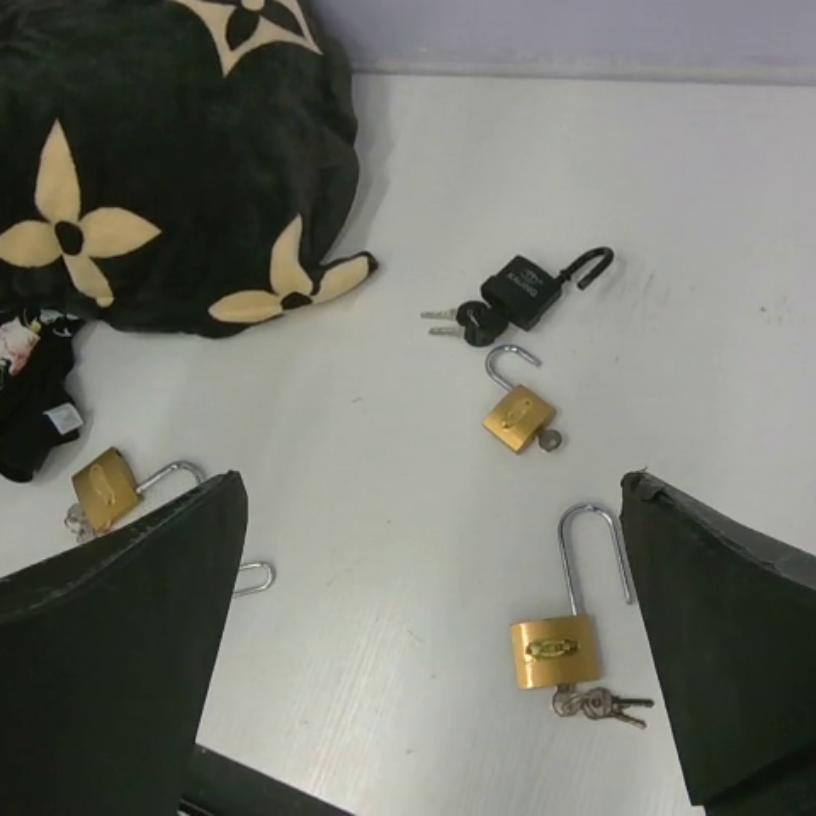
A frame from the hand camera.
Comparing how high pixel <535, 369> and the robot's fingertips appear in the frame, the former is higher.
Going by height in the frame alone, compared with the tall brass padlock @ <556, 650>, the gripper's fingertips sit higher.
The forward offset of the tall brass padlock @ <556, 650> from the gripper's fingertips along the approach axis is 0.081 metres.
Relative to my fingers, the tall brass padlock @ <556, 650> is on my right.
